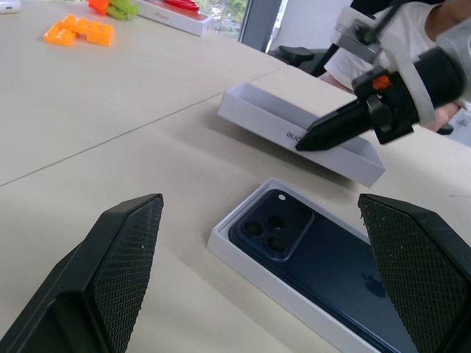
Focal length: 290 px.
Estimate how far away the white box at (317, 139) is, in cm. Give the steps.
Physical size: about 17.1 cm
Edges: (224, 95), (383, 171)
Apparent size = sqrt((383 - 224)^2 + (171 - 95)^2) = 176 px
Distance = focal length * physical size / apparent size = 290 * 17.1 / 176 = 28.2 cm
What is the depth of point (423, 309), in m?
0.068
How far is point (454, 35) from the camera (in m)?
0.230
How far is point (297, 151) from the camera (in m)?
0.291
